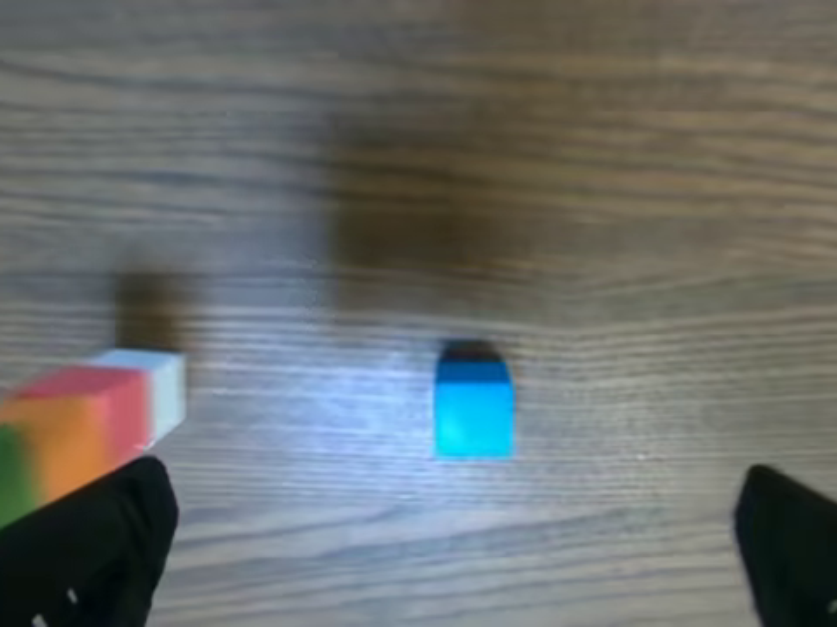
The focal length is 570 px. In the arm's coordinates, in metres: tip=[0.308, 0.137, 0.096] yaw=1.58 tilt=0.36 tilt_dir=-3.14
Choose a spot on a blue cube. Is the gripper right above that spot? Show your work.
Blue cube: pixel (473, 413)
Where the gripper would land: (450, 374)
Error right in the picture ≈ 0.008 m
Error up in the picture ≈ -0.011 m
Picture right, in the arm's axes = (cos(yaw), sin(yaw)) = (cos(1.58), sin(1.58)) = (-0.009, 1.000)
Picture up, in the arm's axes = (-sin(yaw), cos(yaw)) = (-1.000, -0.009)
Move = error right × picture right + error up × picture up = 0.008 × (-0.009, 1.000) + (-0.011) × (-1.000, -0.009) = (0.011, 0.008) m
Goal = tip + move = (0.308, 0.137) + (0.011, 0.008) = (0.319, 0.145) m
Distance to move = √(0.011² + 0.008²) = 0.014 m
Lined up (within 0.02 m)? 0.014 < 0.02, so yes
